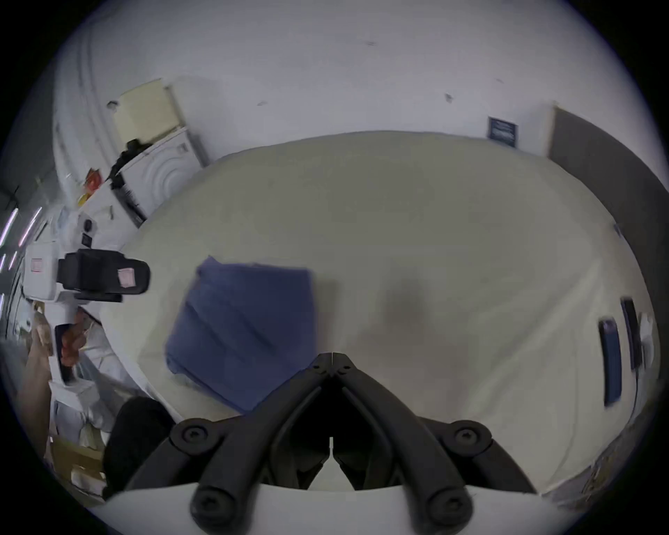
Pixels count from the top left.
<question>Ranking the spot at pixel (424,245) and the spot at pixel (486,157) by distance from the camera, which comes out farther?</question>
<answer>spot at pixel (486,157)</answer>
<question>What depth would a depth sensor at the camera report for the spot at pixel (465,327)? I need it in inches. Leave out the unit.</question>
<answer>7.4</answer>
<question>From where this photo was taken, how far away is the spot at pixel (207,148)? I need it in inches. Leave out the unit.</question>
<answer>43.9</answer>
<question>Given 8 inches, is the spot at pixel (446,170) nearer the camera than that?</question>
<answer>no</answer>
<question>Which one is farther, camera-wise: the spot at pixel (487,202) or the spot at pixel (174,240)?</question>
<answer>spot at pixel (174,240)</answer>
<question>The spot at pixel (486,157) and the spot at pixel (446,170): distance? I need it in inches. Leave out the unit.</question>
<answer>9.5</answer>
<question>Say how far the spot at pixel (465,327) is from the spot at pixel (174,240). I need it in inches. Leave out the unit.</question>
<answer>26.8</answer>
